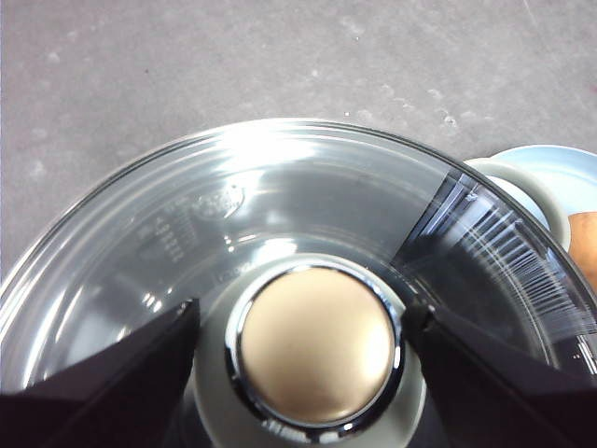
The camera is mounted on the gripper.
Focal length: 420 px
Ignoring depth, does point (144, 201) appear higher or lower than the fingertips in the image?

higher

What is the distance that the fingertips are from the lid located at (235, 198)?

around 107 mm

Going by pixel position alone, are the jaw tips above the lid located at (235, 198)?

no

